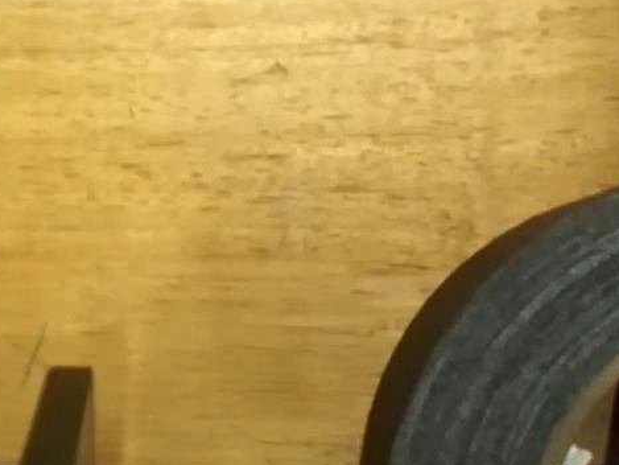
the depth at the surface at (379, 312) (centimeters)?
21.2
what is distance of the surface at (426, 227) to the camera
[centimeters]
21.3
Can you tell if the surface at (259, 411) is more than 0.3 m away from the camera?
No
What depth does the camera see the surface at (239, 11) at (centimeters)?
21.4
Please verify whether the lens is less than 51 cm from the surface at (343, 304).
Yes
